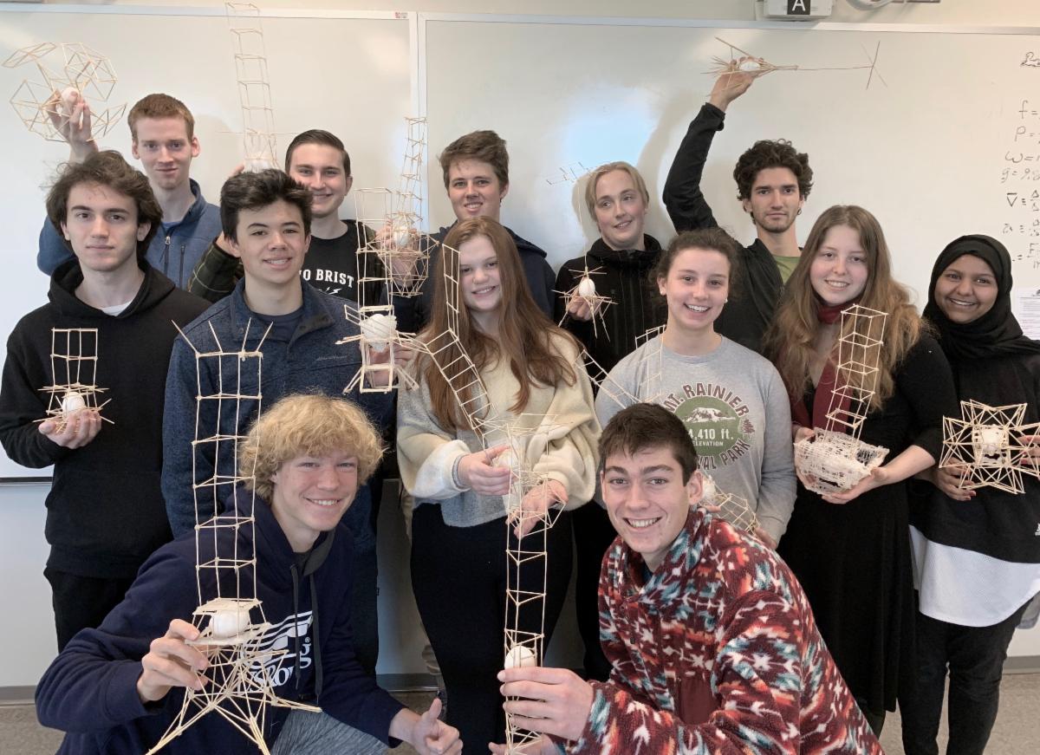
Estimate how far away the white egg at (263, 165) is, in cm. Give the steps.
Endpoints: (244, 165), (278, 165)
True size ≈ 11.5 cm
Size in pixels = 278 - 244 = 34 px
Focal length ≈ 700 px
Depth = focal length * true size / size in pixels = 700 * 11.5 / 34 = 236.8 cm
